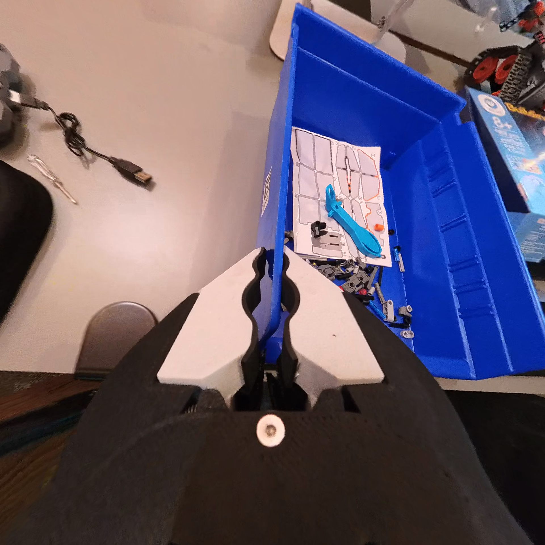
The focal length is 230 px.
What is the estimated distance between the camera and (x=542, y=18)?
33.9 centimetres

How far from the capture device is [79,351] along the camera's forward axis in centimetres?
20.3

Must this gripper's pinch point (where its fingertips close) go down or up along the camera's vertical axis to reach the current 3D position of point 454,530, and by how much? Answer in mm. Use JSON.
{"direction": "down", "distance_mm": 57}

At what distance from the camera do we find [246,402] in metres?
0.20

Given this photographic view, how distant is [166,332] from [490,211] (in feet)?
0.92

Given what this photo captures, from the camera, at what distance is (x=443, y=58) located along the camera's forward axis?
43.5cm

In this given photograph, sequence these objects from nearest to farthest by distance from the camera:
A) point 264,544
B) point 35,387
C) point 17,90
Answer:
point 264,544, point 17,90, point 35,387

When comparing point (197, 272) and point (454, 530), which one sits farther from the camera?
point (197, 272)

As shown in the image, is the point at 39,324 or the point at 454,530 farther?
the point at 39,324

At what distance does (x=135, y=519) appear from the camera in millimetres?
38

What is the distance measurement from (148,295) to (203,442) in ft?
0.69

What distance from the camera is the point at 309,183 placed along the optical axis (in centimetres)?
26.0

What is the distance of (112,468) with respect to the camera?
0.144 feet

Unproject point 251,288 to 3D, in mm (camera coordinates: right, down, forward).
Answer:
(-9, 7, 98)

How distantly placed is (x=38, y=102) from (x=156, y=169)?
0.12 metres

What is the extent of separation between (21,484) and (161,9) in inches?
27.33

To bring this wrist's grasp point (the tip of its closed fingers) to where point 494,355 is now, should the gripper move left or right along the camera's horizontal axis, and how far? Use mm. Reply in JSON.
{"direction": "right", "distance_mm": 181}

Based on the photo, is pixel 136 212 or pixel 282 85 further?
pixel 136 212

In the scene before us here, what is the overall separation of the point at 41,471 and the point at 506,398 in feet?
2.27

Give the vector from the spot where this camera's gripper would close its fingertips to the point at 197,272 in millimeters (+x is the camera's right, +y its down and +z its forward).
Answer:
(-80, 15, 93)

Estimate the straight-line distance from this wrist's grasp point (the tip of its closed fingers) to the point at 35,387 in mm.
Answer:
721

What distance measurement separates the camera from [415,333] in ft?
0.81

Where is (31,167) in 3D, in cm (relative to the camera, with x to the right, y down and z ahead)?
(-24.2, -10.6, 22.9)

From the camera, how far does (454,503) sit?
0.04m

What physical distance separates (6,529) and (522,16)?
106.9 cm

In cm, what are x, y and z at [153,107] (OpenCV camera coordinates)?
(-14.3, -19.8, 27.4)

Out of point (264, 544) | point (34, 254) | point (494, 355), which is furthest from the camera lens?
point (34, 254)
